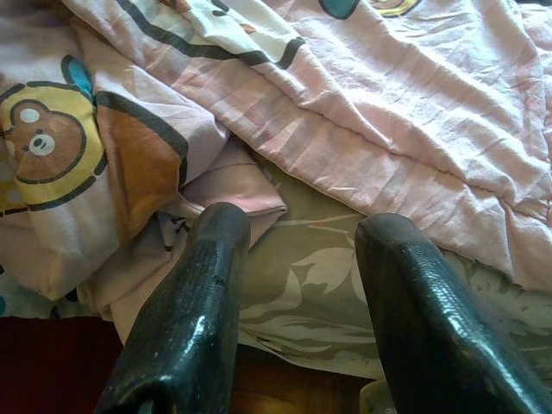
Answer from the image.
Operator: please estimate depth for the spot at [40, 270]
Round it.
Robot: 22 centimetres
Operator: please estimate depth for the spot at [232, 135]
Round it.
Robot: 25 centimetres
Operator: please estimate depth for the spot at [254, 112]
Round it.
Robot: 25 centimetres
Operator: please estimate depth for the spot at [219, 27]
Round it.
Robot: 25 centimetres
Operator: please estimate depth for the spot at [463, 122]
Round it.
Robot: 26 centimetres
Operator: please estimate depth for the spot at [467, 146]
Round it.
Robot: 25 centimetres
